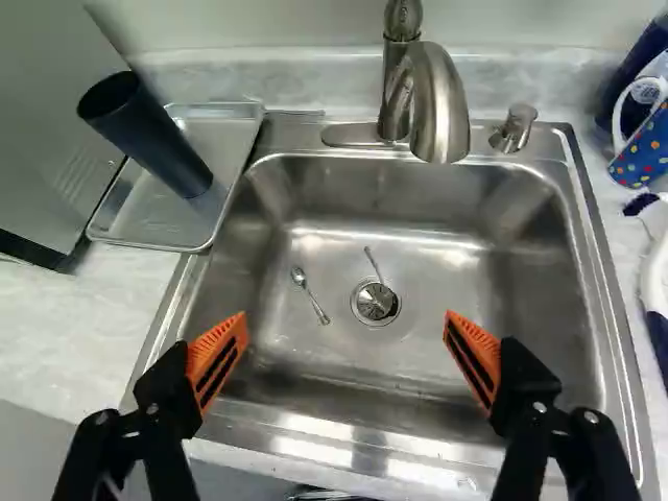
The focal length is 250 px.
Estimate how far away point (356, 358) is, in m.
0.518
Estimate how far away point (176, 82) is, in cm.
49.3
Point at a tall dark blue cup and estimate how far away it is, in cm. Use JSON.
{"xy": [157, 141], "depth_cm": 33.7}
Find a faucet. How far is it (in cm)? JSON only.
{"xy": [438, 103], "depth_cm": 20.1}
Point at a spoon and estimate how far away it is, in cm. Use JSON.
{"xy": [310, 295], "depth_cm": 57.3}
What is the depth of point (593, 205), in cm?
36.1
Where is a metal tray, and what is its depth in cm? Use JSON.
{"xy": [216, 135], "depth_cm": 49.4}
